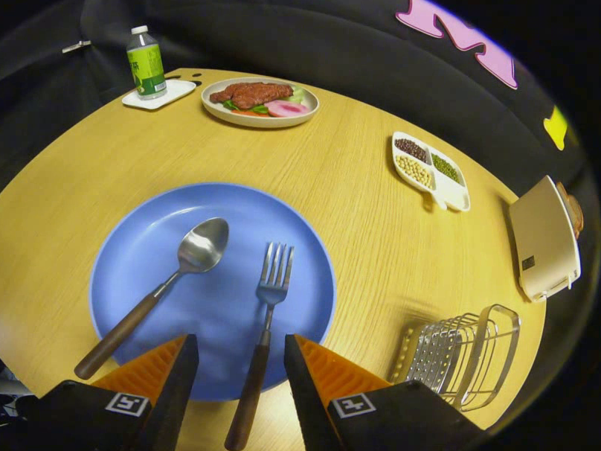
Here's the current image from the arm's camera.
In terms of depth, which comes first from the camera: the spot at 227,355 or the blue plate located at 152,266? The spot at 227,355
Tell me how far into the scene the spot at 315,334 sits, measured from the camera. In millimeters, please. Approximately 167 mm
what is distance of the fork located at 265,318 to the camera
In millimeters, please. Approximately 174 mm
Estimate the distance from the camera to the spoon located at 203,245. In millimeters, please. Approximately 196 mm
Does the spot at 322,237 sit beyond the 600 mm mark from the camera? No
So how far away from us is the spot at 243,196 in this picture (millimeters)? Approximately 225 mm
